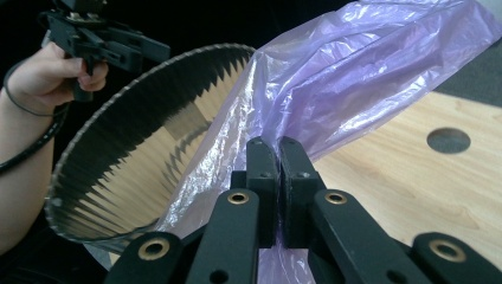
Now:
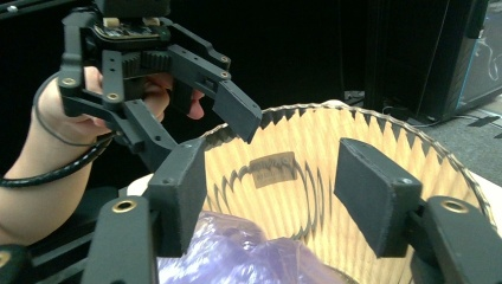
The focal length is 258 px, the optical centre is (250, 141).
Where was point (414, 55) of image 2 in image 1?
out of view
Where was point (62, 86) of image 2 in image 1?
moved
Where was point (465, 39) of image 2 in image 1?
out of view
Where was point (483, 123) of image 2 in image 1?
hidden
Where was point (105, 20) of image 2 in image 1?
moved
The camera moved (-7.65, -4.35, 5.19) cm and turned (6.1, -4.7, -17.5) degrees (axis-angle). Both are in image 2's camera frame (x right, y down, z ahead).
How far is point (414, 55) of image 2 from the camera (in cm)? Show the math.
Match in image 1: out of view, so can't triangulate
Depth ≈ 128.3 cm
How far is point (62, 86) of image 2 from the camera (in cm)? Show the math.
Match in image 1: it moved, so can't triangulate
Depth ≈ 12.5 cm
